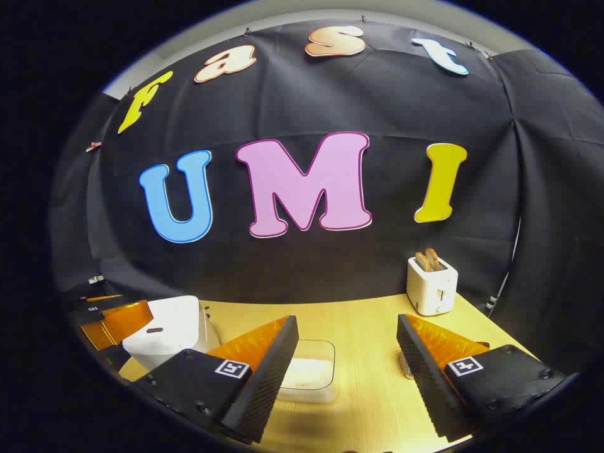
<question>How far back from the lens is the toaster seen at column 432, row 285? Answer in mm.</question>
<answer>450 millimeters from the camera.</answer>
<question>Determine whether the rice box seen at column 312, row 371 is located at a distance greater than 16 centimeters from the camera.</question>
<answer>Yes.</answer>
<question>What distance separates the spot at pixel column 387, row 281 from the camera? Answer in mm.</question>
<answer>It's roughly 630 millimeters from the lens.</answer>
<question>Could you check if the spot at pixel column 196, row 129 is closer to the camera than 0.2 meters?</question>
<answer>No.</answer>
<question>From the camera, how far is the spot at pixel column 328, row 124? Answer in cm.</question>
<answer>46.1 centimeters or so.</answer>
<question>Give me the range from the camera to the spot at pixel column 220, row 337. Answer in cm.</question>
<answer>Estimated at 53.1 centimeters.</answer>
